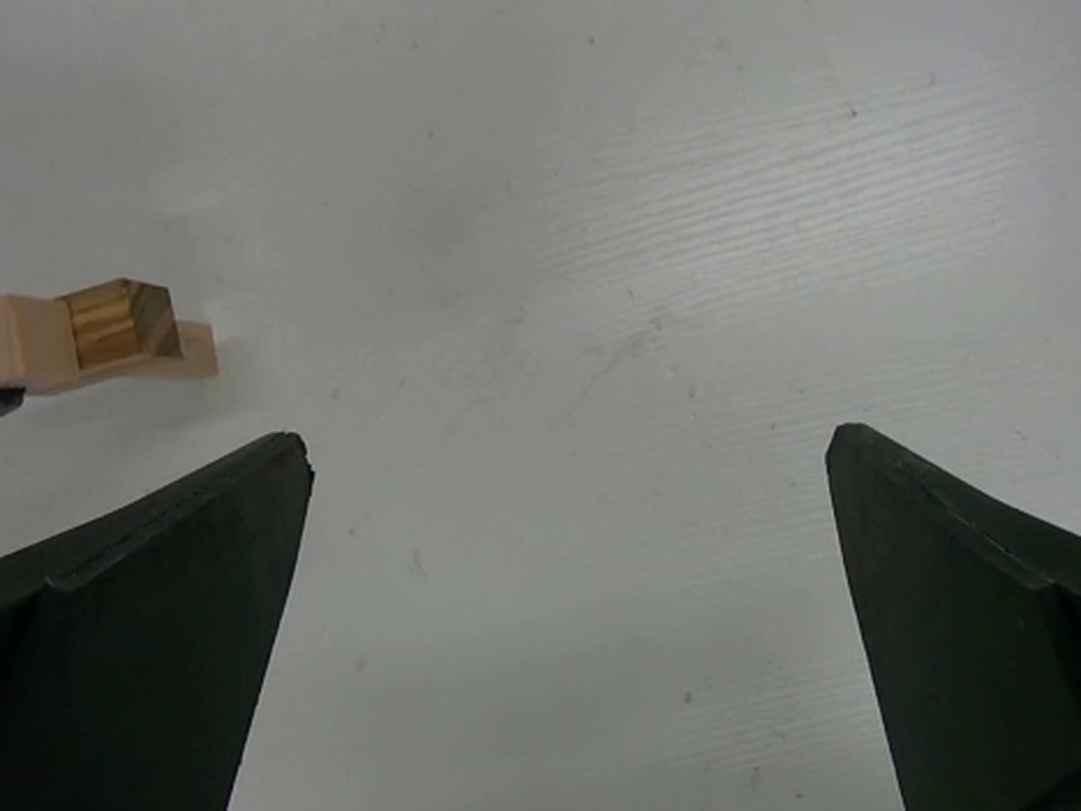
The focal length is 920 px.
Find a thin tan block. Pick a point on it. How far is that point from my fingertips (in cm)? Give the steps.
Where the fingertips would meet: at (565, 448), depth ≈ 14.9 cm
Thin tan block: at (1, 340), depth ≈ 30.1 cm
Ahead = object depth − fingertip depth = 30.1 − 14.9 = 15.2 cm
Right of the fingertips ≈ -19.4 cm
Down from the fingertips ≈ -1.6 cm
Straight-line distance = √(ahead² + right² + down²) = √(15.2² + (-19.4)² + (-1.6)²) = 24.7 cm
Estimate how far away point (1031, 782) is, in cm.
7.9
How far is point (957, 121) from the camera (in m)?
0.405
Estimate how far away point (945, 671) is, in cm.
9.9
